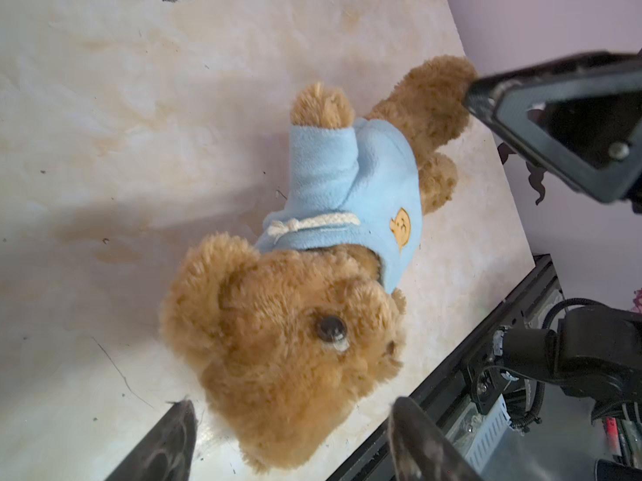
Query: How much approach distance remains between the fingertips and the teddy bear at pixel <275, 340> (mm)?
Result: Looks like 45 millimetres.
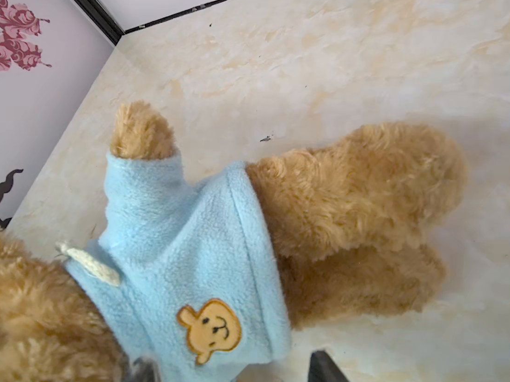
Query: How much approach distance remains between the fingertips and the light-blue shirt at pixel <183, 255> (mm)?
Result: Looks like 62 millimetres.
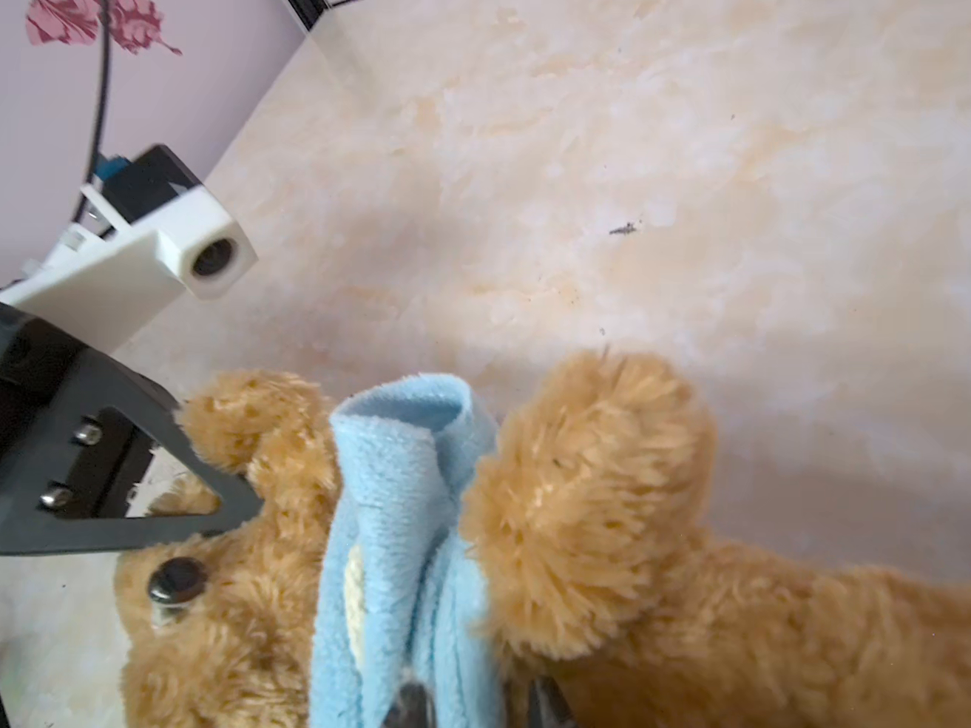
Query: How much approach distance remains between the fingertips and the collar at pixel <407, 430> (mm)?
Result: Looks like 35 millimetres.
